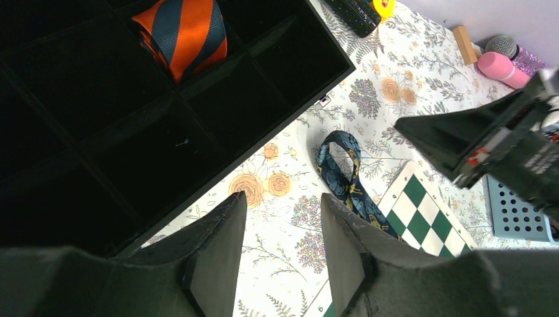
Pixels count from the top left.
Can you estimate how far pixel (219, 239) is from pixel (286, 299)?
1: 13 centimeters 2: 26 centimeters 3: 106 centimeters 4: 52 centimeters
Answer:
2
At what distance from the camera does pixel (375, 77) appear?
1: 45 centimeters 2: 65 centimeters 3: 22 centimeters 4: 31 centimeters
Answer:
1
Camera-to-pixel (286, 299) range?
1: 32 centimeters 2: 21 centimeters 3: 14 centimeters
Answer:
1
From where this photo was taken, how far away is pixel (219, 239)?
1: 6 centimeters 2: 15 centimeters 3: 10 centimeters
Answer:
3
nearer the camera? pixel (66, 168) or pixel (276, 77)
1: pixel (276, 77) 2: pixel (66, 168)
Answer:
2
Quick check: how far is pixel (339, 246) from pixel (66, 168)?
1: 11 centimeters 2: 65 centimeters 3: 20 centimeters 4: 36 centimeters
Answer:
3
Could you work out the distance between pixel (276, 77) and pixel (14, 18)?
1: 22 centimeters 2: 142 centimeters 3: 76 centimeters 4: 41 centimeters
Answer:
1
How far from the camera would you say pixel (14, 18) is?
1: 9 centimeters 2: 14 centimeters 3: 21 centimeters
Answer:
3
